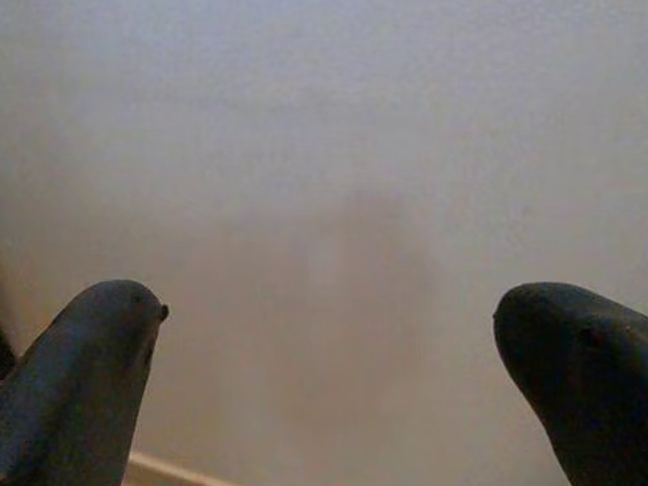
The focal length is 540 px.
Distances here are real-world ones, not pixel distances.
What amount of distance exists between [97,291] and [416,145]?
285 millimetres

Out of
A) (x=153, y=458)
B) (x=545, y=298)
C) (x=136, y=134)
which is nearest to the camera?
(x=545, y=298)

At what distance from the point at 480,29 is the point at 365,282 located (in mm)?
200

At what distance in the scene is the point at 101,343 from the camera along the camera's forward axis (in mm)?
74

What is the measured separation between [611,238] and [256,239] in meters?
0.248

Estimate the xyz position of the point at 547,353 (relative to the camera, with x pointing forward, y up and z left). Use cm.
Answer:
(8.8, -1.8, -3.6)

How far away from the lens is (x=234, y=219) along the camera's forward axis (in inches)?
16.78

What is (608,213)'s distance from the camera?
13.41 inches

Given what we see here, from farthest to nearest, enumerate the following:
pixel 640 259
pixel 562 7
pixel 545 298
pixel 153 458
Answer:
pixel 153 458 > pixel 640 259 > pixel 562 7 > pixel 545 298

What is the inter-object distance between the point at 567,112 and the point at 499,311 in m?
0.251

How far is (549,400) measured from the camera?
0.088m

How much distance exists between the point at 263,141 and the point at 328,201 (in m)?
0.063

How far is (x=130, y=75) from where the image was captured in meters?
0.373

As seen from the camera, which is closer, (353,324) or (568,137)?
(568,137)

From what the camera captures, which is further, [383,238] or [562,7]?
[383,238]

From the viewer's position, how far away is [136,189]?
1.429 feet

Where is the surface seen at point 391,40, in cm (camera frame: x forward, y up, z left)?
(31.5, 11.7, -3.8)

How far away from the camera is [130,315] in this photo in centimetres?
8.6

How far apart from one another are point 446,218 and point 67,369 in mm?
331

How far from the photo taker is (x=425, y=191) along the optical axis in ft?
1.201

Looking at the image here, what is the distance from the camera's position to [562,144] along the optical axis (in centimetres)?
32.5

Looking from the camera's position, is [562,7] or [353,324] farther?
[353,324]

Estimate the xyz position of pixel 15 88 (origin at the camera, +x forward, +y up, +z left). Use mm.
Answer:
(408, 121, 241)
